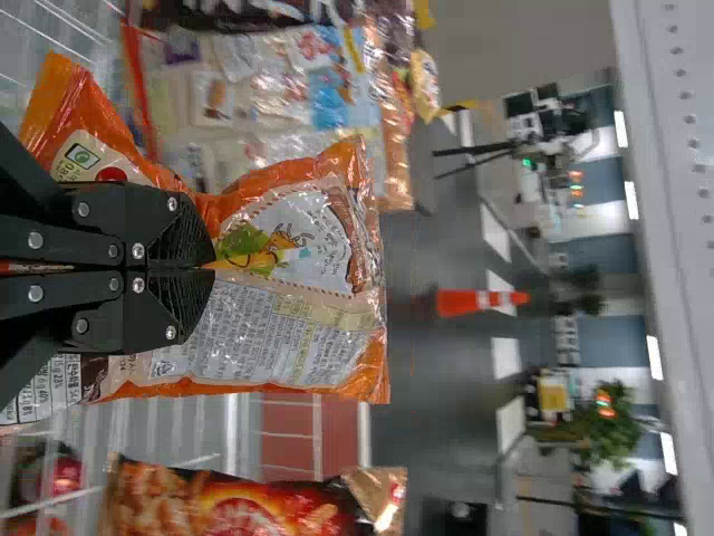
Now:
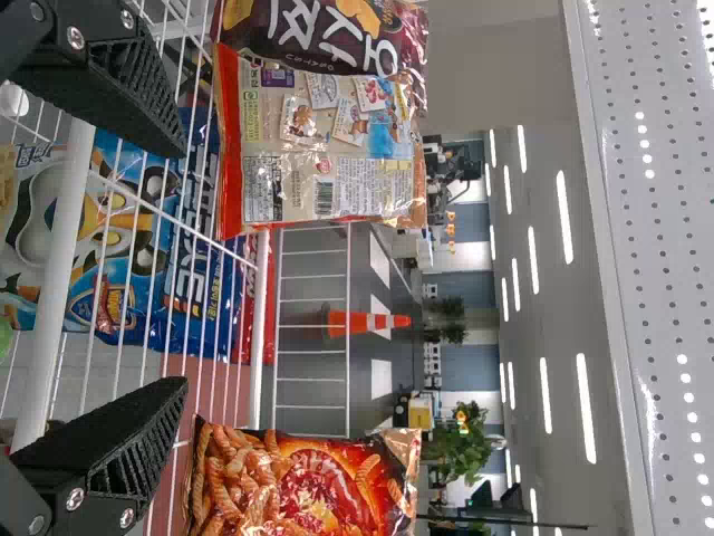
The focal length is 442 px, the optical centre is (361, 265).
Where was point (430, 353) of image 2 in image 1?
[562, 327]
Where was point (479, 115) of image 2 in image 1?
[581, 54]
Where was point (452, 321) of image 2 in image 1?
[586, 291]
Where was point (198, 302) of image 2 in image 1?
hidden
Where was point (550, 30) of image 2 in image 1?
out of view
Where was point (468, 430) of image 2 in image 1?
[611, 411]
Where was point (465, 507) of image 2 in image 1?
[613, 497]
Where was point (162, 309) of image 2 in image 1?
hidden
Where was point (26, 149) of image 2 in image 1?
hidden
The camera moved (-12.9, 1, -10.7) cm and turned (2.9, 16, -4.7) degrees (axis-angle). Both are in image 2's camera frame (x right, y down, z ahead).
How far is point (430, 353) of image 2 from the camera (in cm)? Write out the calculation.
Match in image 1: (562, 327)
Lens distortion: small
Corrected for the turn = (562, 327) rotated by (-2.9, -16, 4.7) degrees = (422, 355)
Parallax in x = 422 - 430 = -8 px, too small to triangulate
Depth by eye ~ 730.2 cm
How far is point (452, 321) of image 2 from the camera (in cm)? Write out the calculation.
Match in image 1: (586, 291)
Lens distortion: small
Corrected for the turn = (586, 291) rotated by (-2.9, -16, 4.7) degrees = (444, 322)
Parallax in x = 444 - 452 = -8 px, too small to triangulate
Depth by eye ~ 729.0 cm
